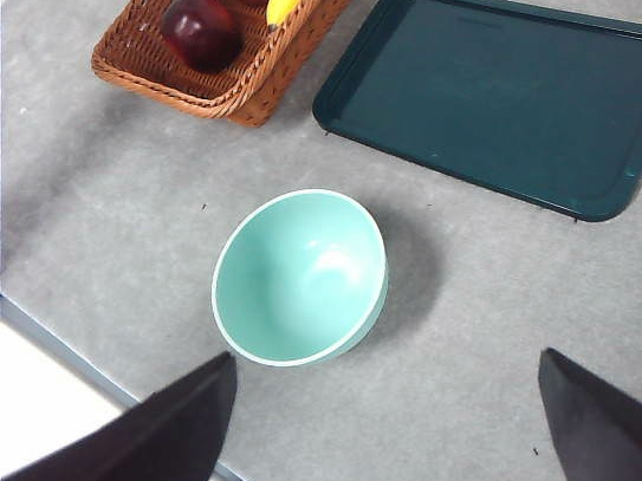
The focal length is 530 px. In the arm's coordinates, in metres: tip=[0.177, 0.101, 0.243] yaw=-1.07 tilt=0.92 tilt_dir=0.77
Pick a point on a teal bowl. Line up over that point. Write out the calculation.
Teal bowl: pixel (300, 279)
Spot straight below the gripper: (509, 468)
Error right in the image ≈ -0.137 m
Error up in the image ≈ 0.129 m
Image right, in the arm's axes = (cos(yaw), sin(yaw)) = (cos(-1.07), sin(-1.07)) = (0.480, -0.877)
Image up, in the arm's axes = (-sin(yaw), cos(yaw)) = (0.877, 0.480)
Move = error right · image right + error up · image up = -0.137 · (0.480, -0.877) + 0.129 · (0.877, 0.480) = (0.047, 0.182) m
Goal = tip + move = (0.177, 0.101) + (0.047, 0.182) = (0.224, 0.283) m
Distance to move = √(0.047² + 0.182²) = 0.188 m
Lined up before the move (within 0.02 m)? 0.188 ≥ 0.02, so no
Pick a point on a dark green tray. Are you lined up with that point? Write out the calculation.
Dark green tray: pixel (542, 105)
Spot straight below the gripper: (509, 468)
Error right in the image ≈ 0.050 m
Error up in the image ≈ 0.247 m
Image right, in the arm's axes = (cos(yaw), sin(yaw)) = (cos(-1.07), sin(-1.07)) = (0.480, -0.877)
Image up, in the arm's axes = (-sin(yaw), cos(yaw)) = (0.877, 0.480)
Move = error right · image right + error up · image up = 0.050 · (0.480, -0.877) + 0.247 · (0.877, 0.480) = (0.241, 0.075) m
Goal = tip + move = (0.177, 0.101) + (0.241, 0.075) = (0.418, 0.176) m
Distance to move = √(0.241² + 0.075²) = 0.252 m
Lined up (within 0.02 m)? 0.252 ≥ 0.02, so no
